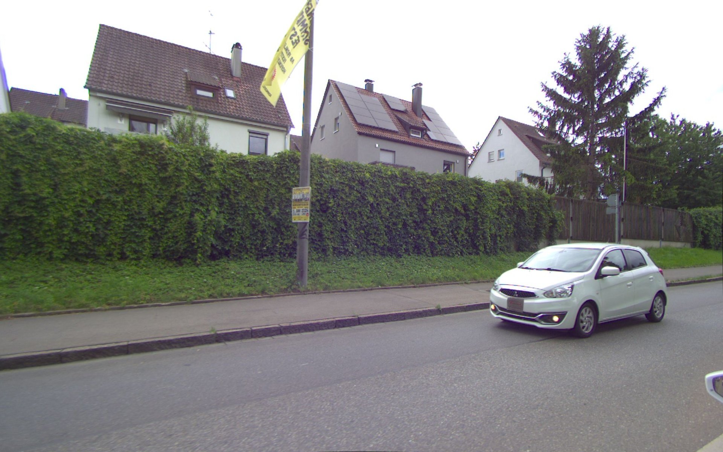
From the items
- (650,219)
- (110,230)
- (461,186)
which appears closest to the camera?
(110,230)

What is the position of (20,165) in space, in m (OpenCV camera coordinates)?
(-7.45, -1.32, 8.03)

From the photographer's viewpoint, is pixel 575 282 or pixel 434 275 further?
pixel 434 275

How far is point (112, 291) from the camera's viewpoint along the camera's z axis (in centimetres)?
741

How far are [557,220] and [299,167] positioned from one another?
1430 cm

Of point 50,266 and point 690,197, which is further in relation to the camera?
point 690,197

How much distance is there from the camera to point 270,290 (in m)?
8.59

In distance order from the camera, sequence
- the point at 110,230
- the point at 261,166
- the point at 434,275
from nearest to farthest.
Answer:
the point at 110,230 → the point at 261,166 → the point at 434,275

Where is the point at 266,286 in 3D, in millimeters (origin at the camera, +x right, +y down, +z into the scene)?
(-2324, 1316, 8791)

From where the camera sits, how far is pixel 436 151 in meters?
28.9

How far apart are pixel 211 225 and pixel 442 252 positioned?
8002 millimetres

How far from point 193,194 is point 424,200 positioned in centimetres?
775

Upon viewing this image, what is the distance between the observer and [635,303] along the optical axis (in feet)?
22.3

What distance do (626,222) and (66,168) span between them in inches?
1030

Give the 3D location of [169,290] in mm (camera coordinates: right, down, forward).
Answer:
(-4104, 1245, 7814)

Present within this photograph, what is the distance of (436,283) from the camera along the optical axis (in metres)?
10.7

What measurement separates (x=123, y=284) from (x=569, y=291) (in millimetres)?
8577

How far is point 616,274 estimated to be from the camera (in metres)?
6.51

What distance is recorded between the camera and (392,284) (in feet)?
33.9

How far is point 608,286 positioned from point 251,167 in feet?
29.3

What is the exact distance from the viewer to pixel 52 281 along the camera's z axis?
7465mm

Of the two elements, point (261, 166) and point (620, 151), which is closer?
point (261, 166)

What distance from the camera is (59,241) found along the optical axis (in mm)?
8273
